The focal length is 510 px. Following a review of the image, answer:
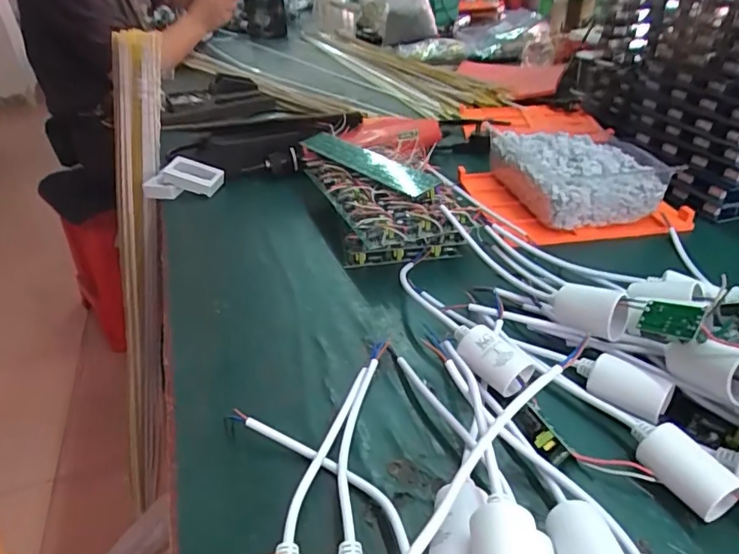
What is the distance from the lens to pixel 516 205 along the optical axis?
1.832 ft

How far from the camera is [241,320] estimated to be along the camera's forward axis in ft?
1.351

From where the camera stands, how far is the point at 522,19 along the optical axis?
3.602 ft

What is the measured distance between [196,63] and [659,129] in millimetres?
1219

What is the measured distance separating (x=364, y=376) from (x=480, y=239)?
19.3 centimetres

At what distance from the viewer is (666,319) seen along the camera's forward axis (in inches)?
11.77

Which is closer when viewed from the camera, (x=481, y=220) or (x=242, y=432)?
(x=242, y=432)

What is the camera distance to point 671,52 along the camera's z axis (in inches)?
21.09

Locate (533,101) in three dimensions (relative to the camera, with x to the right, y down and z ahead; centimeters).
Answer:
(27.3, -29.3, 85.8)

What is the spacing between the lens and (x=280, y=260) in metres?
0.488

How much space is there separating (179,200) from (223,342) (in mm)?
296

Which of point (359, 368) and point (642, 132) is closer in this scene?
point (359, 368)

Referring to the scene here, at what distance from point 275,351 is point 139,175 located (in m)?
0.359

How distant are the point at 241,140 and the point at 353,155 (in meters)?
0.197

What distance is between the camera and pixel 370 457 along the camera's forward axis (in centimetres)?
30.0

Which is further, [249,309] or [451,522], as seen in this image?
[249,309]

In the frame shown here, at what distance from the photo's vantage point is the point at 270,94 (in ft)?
3.350

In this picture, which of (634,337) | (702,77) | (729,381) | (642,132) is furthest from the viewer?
(642,132)

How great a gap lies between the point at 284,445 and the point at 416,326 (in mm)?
137

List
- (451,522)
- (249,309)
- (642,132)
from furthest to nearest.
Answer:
(642,132), (249,309), (451,522)

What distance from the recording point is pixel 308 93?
3.324 feet

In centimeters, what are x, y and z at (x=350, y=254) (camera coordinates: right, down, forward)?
(-1.8, -2.1, 46.6)

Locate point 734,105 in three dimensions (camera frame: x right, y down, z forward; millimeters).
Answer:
(336, -158, 474)
